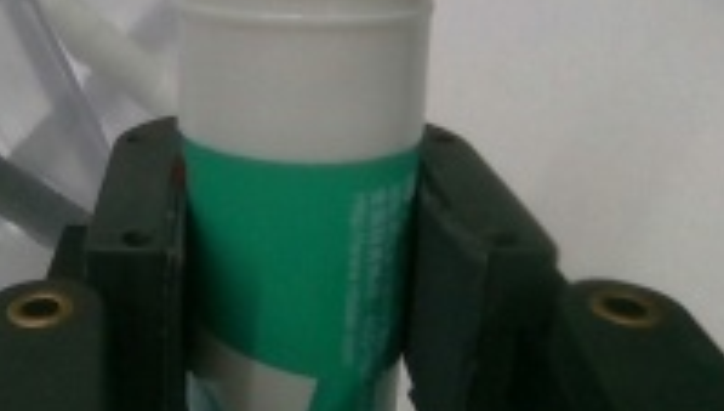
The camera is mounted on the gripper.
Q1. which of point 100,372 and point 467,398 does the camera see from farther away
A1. Point 467,398.

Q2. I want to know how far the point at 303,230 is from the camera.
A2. 81 mm.

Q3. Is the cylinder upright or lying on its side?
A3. It looks upright in the picture.

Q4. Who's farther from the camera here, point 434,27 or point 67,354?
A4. Point 434,27.

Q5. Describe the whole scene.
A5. Two dark gripper jaws hold a white and green cylindrical container between them. The container has faint pale print on its green part. Behind it is a plain pale surface, with some blurry clear or greyish pieces on the left.

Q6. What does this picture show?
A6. It shows a white and green cylindrical container held between the dark jaws of a gripper.

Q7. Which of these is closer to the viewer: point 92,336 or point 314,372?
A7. Point 92,336.

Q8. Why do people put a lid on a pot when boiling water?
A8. A lid keeps heat in, so the water boils faster.

